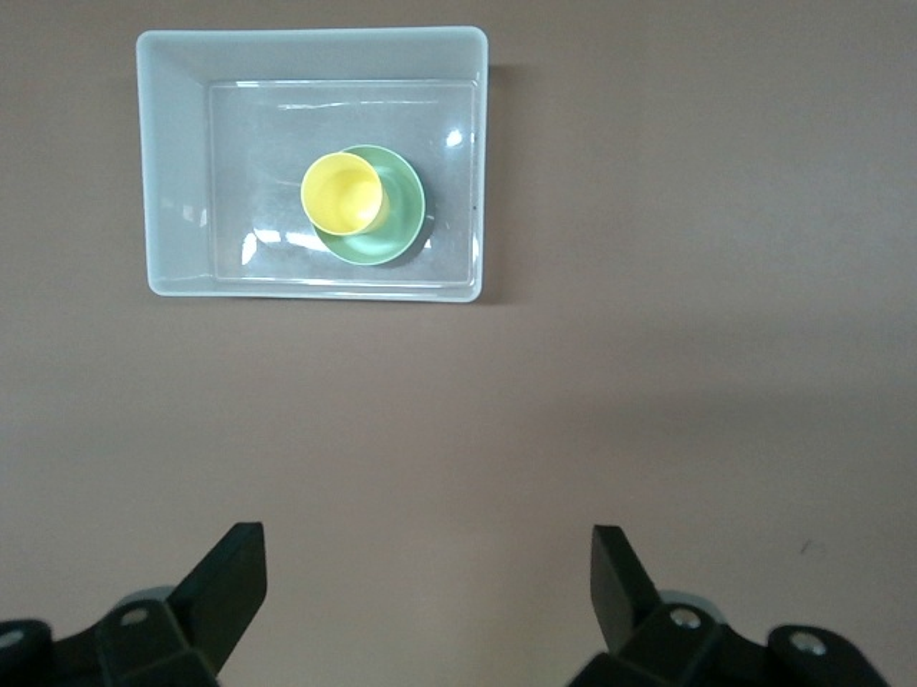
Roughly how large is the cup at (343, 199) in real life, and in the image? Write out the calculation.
True span ≈ 7.7 cm
Edges: (329, 155), (355, 234)
Apparent span = √((355 - 329)² + (234 - 155)²) = 83 px
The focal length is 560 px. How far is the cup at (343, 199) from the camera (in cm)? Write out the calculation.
Distance = focal length · true span / apparent span = 560 · 7.7 / 83 = 52.0 cm
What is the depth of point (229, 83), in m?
0.602
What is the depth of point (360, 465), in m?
0.645
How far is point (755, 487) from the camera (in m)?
0.617
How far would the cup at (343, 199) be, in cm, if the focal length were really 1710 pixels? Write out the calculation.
Distance = focal length · true span / apparent span = 1710 · 7.7 / 83 = 158.6 cm
